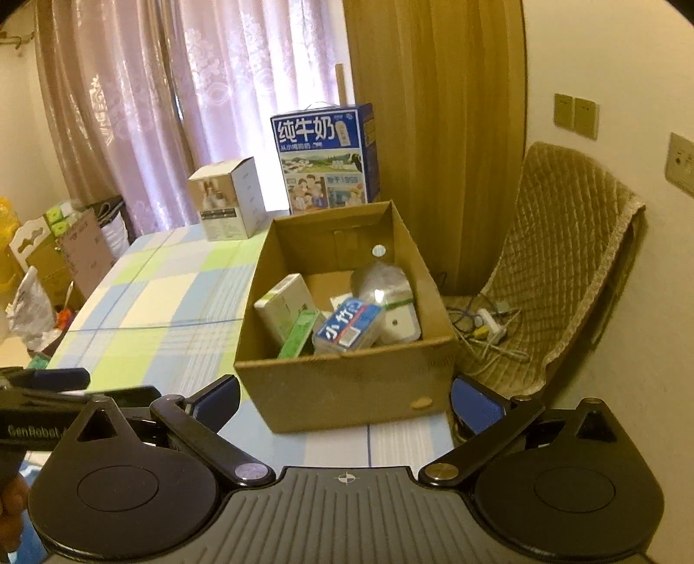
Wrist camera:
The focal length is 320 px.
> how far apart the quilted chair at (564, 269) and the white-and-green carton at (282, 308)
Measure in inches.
approx. 25.0 inches
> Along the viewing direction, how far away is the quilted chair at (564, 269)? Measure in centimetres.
approx. 62.6 centimetres
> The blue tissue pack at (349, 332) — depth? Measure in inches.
approx. 14.3 inches
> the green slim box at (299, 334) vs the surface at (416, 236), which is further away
the surface at (416, 236)
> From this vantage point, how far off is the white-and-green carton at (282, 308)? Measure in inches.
approx. 15.2 inches
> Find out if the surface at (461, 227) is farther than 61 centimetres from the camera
yes
